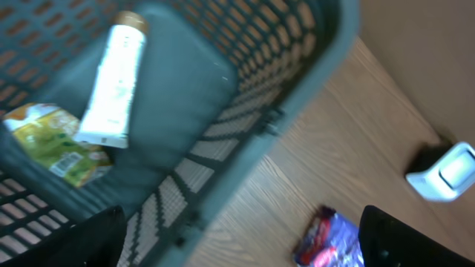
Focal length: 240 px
In the camera image, which side of the pale green packet at 41,125, left or right, is the one farther from the gripper?
(A) right
(B) left
Answer: B
Does moving the white bottle at 102,130 to the image centre require decreasing its x-coordinate?
(A) no
(B) yes
Answer: A
In a 180-degree rotated copy of this photo, is the gripper to the right of the pale green packet at 41,125?
(A) yes
(B) no
Answer: B
